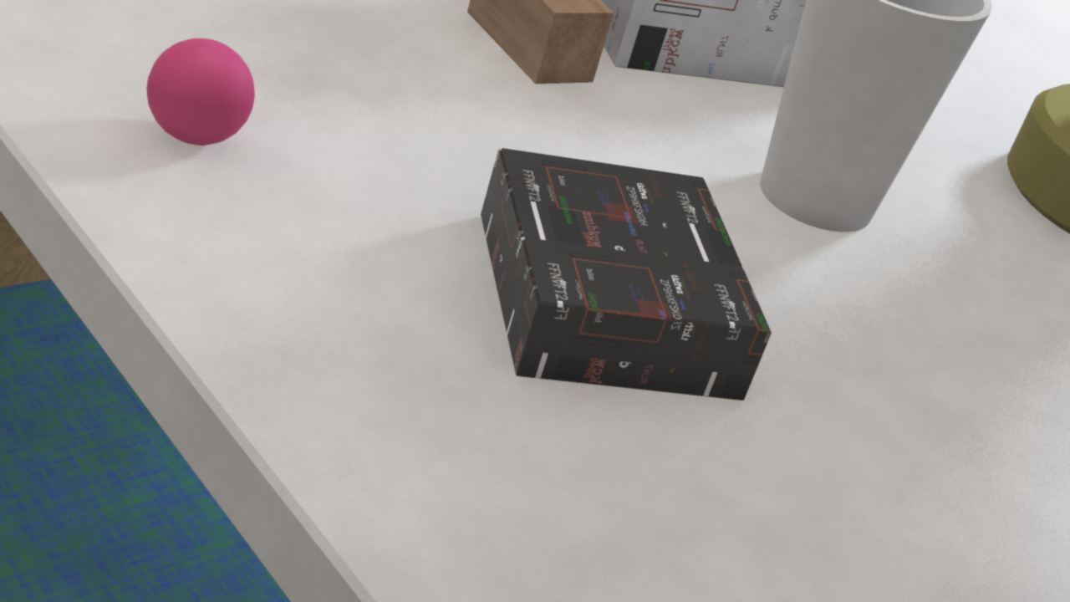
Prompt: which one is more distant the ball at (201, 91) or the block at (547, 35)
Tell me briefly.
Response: The block, it's more distant.

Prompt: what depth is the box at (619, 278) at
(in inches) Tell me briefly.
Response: Maybe 19.7 inches.

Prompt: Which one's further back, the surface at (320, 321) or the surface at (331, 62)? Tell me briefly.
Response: That would be the surface at (331, 62).

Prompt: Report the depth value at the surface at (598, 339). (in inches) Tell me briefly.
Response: Close to 19.2 inches.

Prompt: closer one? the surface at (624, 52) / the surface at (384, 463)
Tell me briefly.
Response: It's the surface at (384, 463).

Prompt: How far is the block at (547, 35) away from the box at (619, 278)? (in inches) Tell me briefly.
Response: roughly 7.2 inches

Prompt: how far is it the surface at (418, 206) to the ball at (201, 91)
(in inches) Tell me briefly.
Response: approx 3.3 inches

